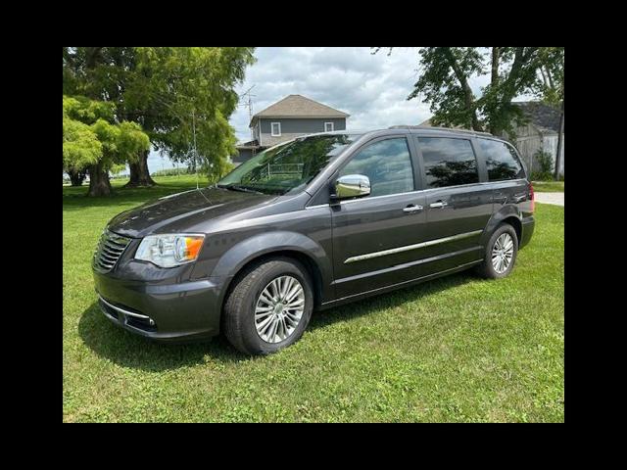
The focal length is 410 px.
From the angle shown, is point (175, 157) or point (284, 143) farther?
point (175, 157)

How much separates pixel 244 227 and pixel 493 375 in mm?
2116

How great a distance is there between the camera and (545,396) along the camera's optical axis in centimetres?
274

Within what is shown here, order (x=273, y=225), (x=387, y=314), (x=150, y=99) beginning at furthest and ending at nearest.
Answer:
(x=150, y=99), (x=387, y=314), (x=273, y=225)

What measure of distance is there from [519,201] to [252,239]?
381 centimetres

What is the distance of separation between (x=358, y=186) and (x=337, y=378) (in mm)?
1550

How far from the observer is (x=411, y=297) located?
455 cm

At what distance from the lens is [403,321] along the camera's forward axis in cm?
388

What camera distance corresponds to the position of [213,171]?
19453mm

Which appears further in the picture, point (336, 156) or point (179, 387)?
point (336, 156)

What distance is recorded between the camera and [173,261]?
2934mm

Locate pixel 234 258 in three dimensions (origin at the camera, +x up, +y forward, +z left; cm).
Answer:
(-17, 304, 58)

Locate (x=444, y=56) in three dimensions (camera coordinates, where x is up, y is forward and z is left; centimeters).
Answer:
(1007, 2319, -737)

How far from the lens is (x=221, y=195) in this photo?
149 inches

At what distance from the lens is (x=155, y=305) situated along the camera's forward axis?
114 inches

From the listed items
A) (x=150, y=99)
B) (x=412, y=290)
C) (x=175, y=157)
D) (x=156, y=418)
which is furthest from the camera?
(x=175, y=157)

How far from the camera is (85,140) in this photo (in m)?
14.5

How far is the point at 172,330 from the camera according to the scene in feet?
9.71

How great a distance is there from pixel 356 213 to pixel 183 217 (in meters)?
1.45

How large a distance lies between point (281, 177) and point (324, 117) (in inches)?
1339

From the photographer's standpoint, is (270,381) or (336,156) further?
(336,156)

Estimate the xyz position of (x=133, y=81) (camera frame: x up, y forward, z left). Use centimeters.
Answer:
(657, 1764, 770)

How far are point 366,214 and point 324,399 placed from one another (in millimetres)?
1655
